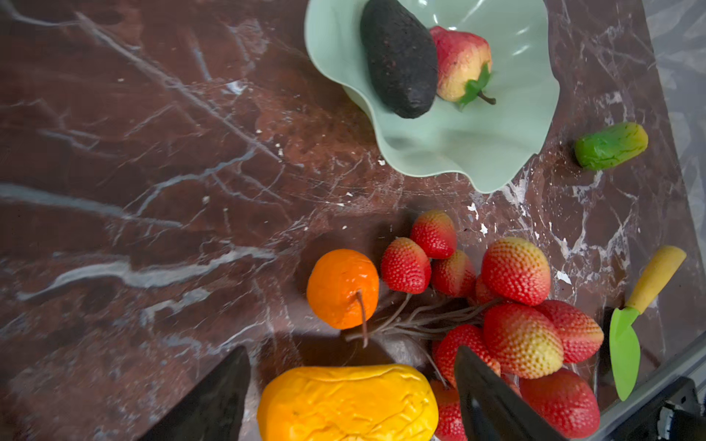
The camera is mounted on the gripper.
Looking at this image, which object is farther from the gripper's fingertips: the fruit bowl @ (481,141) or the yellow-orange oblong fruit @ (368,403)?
the fruit bowl
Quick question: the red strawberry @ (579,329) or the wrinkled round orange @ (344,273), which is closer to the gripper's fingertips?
the wrinkled round orange
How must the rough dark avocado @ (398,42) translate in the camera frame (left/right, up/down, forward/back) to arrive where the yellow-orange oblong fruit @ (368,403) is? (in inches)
left by 0.9 inches, down by 8.8 inches, back by 1.3 inches
